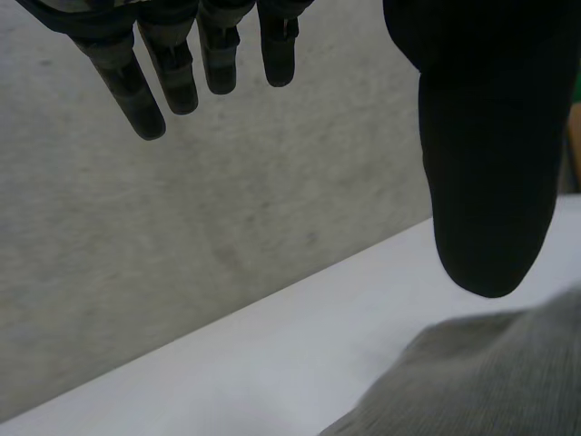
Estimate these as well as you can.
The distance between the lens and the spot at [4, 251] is 51.9cm.
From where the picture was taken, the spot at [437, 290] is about 49.0cm away.
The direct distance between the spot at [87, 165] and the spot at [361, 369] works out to 50.8cm.
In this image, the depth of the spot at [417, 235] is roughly 76.9cm.
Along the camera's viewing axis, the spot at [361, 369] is 36.8cm out.
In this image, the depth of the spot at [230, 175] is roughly 67.0cm.
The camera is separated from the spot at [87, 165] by 56.7cm.
